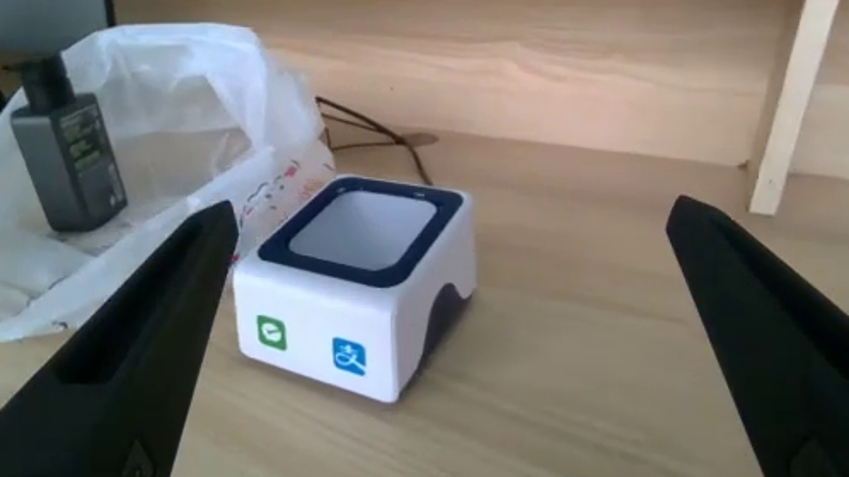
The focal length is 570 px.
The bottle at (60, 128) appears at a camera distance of 42.8 cm.
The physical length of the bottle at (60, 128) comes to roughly 13.4 cm.
